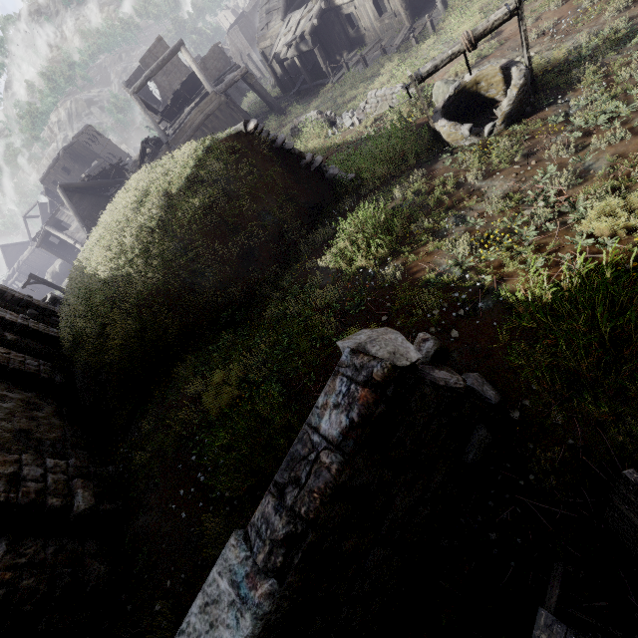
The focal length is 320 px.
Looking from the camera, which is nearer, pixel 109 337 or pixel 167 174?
pixel 109 337

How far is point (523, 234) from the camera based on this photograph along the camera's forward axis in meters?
4.89

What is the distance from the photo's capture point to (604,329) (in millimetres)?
3055

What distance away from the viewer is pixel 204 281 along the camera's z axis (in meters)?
7.21

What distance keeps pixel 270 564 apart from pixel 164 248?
6952 mm

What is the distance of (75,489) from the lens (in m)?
4.96

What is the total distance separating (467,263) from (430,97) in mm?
8335

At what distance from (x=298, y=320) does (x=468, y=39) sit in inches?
257

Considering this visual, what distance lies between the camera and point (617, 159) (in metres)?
4.80

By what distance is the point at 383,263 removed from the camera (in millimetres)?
6137

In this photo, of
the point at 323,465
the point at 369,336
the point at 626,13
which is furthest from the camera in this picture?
the point at 626,13

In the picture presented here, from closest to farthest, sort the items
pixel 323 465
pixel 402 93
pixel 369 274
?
pixel 323 465
pixel 369 274
pixel 402 93

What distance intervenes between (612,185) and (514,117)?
3.32 m

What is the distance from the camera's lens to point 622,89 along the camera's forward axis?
5.78m

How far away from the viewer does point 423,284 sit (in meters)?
5.27

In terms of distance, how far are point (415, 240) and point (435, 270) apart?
38.7 inches

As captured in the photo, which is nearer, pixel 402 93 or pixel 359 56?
pixel 402 93

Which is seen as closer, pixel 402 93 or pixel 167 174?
pixel 167 174

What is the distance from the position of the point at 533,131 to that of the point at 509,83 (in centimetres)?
177

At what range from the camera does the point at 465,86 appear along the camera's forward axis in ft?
25.5

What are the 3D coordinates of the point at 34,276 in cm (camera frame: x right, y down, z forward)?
(-2084, -310, 2336)

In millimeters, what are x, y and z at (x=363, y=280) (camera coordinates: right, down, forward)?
(849, -735, 6105)

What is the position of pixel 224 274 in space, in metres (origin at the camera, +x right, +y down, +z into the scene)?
(-2.20, -1.04, 7.45)
